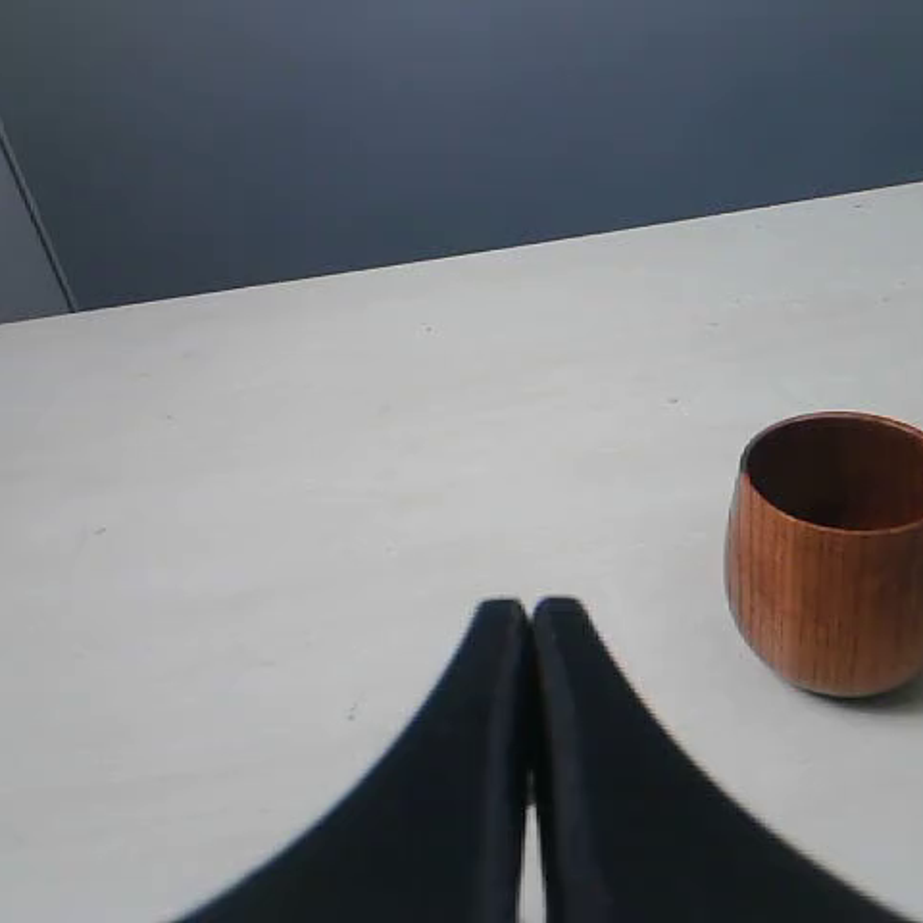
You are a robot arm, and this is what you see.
Q: State whether the cup appears left or right of the gripper.
a: left b: right
A: b: right
Q: What forward distance along the gripper's pointing direction separates the fingertips from the cup?
a: 0.152 m b: 0.079 m
A: a: 0.152 m
